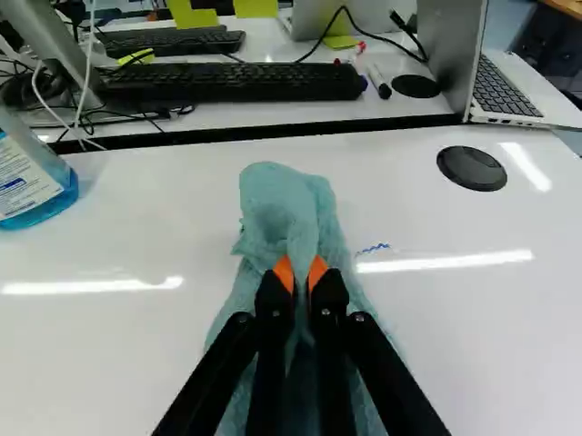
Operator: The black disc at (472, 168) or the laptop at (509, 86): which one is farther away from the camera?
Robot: the laptop
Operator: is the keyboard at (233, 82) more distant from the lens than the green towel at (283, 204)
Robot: yes
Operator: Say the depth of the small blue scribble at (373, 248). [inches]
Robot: 9.0 inches
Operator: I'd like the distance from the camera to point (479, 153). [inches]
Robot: 12.2 inches
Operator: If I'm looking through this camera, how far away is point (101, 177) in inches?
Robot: 11.4 inches
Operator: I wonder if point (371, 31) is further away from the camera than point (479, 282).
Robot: yes
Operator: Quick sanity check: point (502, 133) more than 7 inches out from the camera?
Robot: yes
